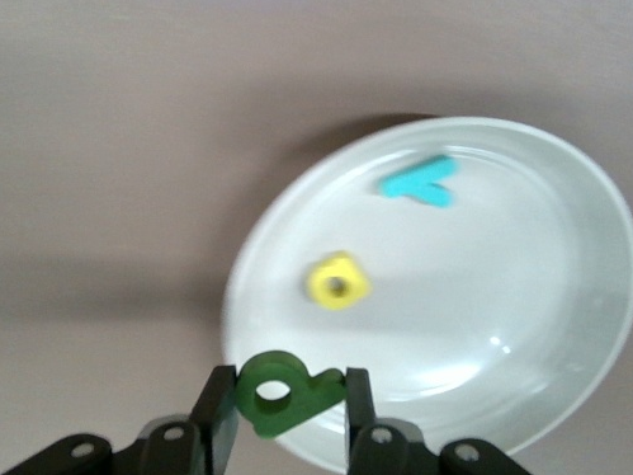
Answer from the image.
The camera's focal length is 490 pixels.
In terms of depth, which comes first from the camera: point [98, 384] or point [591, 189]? point [591, 189]
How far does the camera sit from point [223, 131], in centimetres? approximately 21.1 cm
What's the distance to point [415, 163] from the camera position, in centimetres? approximately 21.6 cm
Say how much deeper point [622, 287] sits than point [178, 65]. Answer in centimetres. approximately 4.0 cm
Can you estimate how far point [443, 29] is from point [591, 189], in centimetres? approximately 9.7 cm
